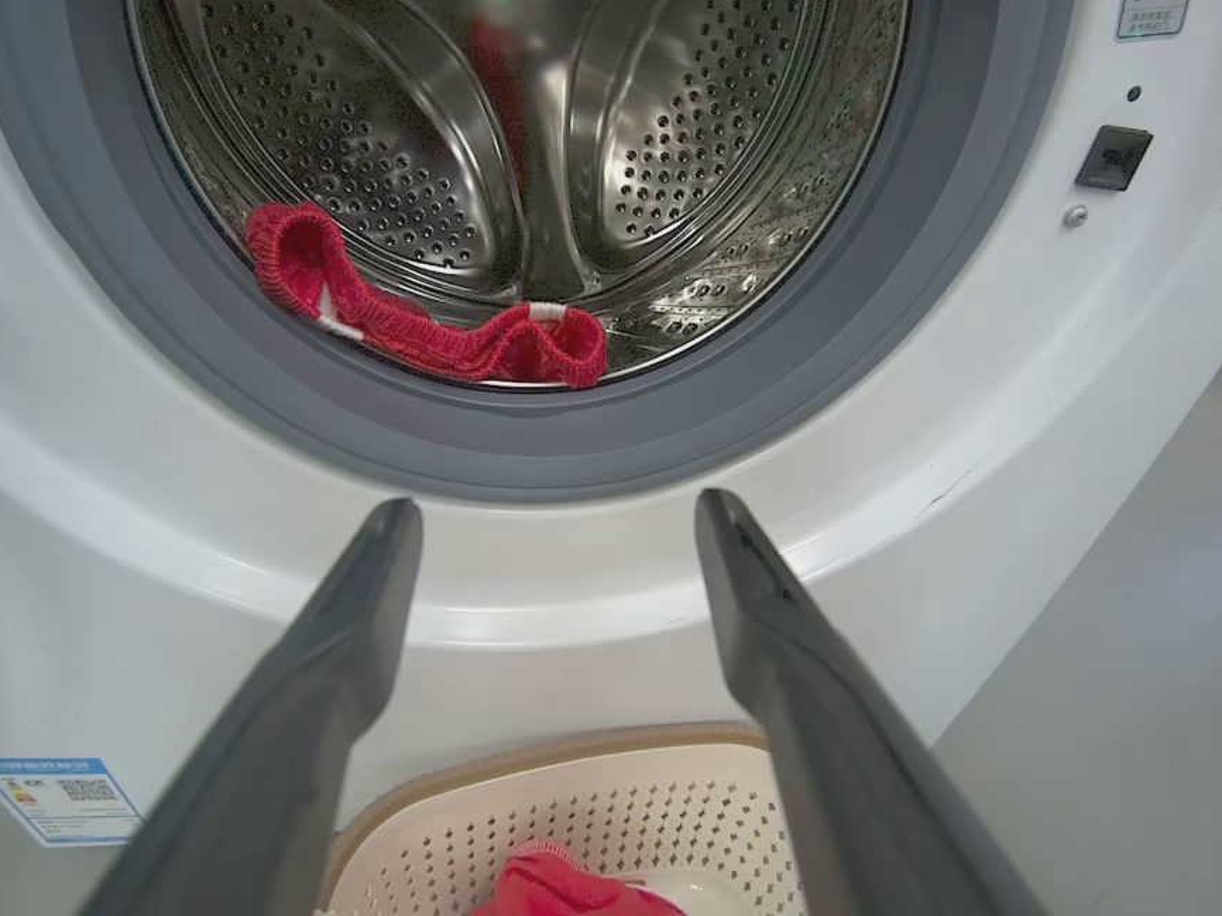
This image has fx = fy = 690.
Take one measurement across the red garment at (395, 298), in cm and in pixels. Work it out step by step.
Physical size ≈ 15.7 cm
Endpoints: (247, 240), (599, 379)
Size in pixels = √((599 - 247)² + (379 - 240)²) = 378 px
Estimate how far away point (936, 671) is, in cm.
39.5
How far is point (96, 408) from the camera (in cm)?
23.6
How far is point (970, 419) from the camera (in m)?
0.29
